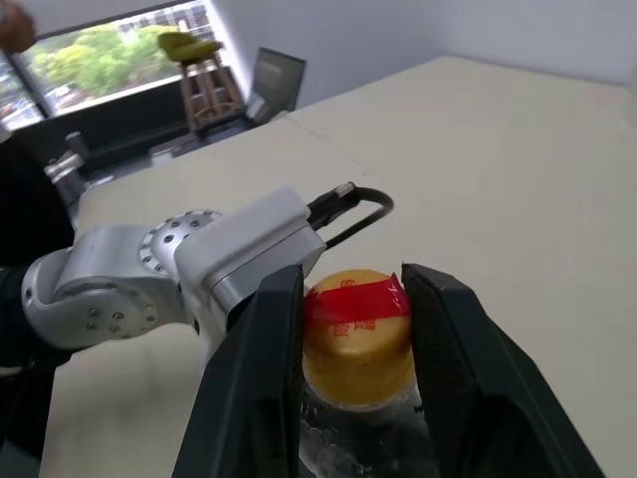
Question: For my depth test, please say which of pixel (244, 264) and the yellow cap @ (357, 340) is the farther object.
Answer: pixel (244, 264)

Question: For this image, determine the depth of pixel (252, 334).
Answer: 68 mm

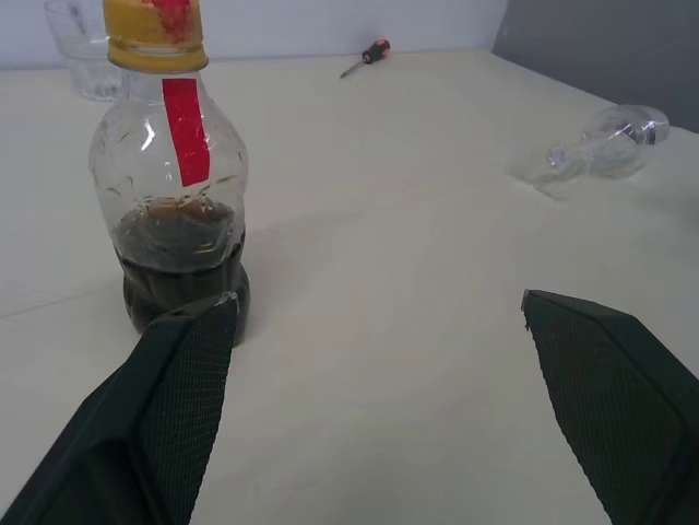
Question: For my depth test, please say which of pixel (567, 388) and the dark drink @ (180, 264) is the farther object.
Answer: the dark drink @ (180, 264)

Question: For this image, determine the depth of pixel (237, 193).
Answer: 176 mm

